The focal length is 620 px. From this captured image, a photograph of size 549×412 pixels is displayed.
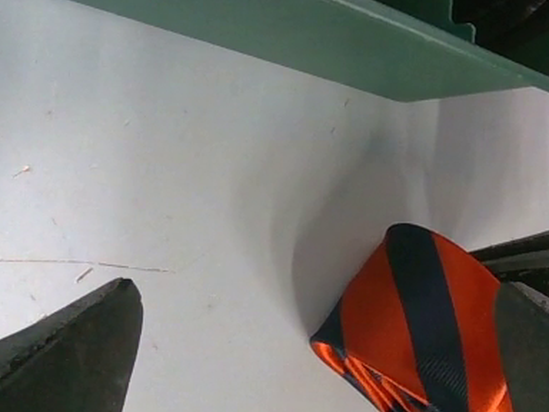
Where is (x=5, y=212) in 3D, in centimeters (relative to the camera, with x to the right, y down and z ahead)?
(-8.2, 0.2, 19.4)

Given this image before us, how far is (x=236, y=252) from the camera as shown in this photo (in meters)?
0.236

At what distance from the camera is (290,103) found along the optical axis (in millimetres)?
250

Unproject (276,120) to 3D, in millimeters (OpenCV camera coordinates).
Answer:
(1, -34, 246)

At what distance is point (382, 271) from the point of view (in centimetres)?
24.0

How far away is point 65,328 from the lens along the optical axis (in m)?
0.112

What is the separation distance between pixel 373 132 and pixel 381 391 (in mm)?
111

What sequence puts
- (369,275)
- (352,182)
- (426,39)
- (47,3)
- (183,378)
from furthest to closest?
(352,182) > (369,275) > (183,378) > (47,3) > (426,39)

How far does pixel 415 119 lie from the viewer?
11.28 inches

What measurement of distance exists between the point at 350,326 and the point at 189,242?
0.070 m

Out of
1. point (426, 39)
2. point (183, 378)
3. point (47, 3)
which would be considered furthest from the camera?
point (183, 378)

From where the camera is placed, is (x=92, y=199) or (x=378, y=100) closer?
(x=92, y=199)

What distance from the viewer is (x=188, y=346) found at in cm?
22.4

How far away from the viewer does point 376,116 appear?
0.274 metres

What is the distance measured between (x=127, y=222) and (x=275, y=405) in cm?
9.3

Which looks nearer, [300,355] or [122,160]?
[122,160]

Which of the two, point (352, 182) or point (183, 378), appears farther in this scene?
point (352, 182)

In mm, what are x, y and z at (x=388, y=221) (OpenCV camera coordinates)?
(52, 7, 276)

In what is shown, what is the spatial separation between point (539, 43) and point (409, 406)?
15.1 centimetres

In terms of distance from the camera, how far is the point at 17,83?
19.7cm

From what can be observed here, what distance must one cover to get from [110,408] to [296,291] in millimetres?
126

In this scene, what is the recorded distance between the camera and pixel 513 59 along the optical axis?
243mm

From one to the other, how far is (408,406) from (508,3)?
0.526ft
